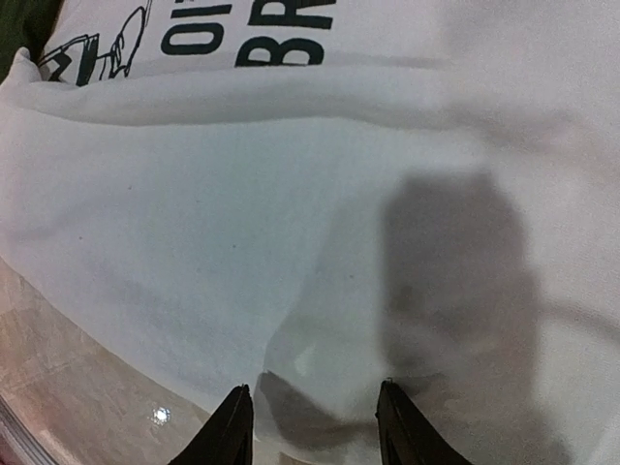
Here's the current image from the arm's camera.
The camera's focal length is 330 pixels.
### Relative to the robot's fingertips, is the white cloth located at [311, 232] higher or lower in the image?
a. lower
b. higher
b

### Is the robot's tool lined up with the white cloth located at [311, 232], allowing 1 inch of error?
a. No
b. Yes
a

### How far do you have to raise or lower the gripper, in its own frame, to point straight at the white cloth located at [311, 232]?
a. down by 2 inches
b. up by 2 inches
b

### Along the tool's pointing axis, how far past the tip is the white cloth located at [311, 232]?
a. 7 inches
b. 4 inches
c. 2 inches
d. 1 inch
d

